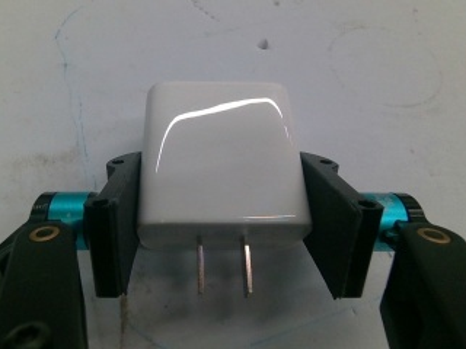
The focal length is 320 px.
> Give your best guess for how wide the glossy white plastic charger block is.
Around 44 millimeters, I'd say.
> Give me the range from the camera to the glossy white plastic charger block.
Depth: 83 millimeters.
